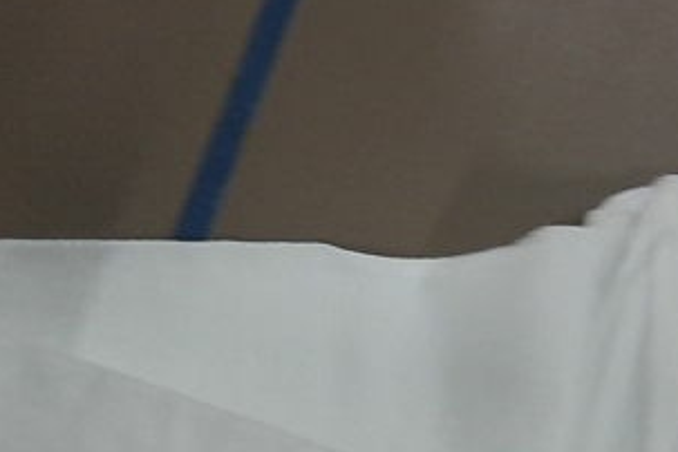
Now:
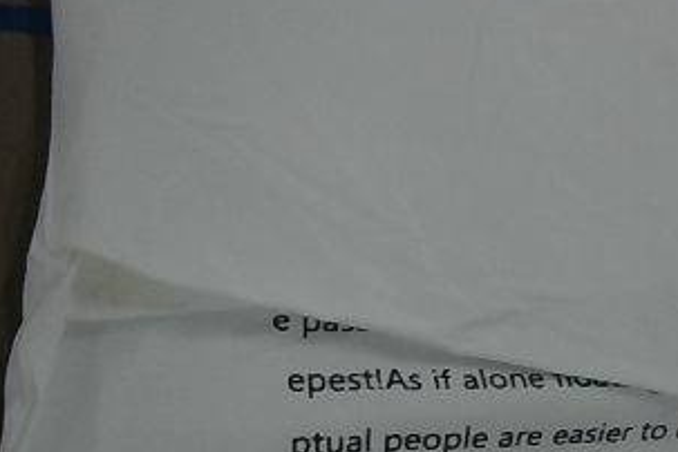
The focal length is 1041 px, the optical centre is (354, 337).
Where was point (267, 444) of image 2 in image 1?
out of view
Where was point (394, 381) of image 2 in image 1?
out of view
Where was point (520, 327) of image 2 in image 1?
out of view
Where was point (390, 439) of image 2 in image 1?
out of view
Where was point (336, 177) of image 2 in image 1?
out of view
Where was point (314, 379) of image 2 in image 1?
out of view
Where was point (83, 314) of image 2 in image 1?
out of view
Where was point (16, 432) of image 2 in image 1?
out of view
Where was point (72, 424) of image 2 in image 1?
out of view
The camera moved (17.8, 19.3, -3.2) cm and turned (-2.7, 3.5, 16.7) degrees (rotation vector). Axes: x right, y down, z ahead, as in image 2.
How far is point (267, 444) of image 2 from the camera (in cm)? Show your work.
In image 1: out of view, so can't triangulate
Depth by eye ≈ 35.9 cm
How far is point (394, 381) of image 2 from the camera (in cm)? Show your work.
In image 1: out of view, so can't triangulate
Depth by eye ≈ 37.3 cm
